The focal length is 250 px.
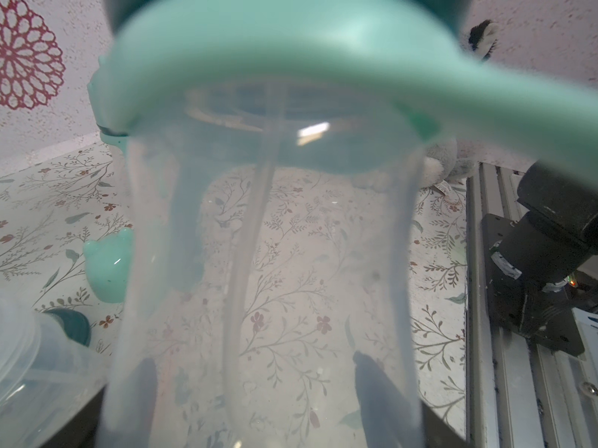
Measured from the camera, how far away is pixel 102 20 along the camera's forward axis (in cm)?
45.4

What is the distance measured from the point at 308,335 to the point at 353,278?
0.092 m

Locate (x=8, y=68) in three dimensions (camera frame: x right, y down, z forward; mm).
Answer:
(-491, -249, 351)

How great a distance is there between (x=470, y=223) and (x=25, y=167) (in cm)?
78.5

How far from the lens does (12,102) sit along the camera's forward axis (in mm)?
370

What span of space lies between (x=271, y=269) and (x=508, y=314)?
0.253 metres

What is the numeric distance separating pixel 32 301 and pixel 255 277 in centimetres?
24.2

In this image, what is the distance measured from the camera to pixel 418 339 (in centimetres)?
27.2

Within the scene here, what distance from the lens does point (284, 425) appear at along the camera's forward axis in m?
0.216

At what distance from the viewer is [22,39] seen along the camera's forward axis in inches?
13.97

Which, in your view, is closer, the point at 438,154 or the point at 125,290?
the point at 125,290

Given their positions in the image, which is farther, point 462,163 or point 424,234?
point 462,163

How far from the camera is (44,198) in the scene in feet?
1.120

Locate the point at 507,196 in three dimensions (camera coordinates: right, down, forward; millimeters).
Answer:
(349, -44, 488)

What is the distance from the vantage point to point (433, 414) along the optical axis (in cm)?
7.5

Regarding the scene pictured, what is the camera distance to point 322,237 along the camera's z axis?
0.343 m

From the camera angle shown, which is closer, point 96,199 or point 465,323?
point 465,323

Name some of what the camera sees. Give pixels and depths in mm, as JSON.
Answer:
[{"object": "held bottle", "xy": [261, 271], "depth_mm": 304}]
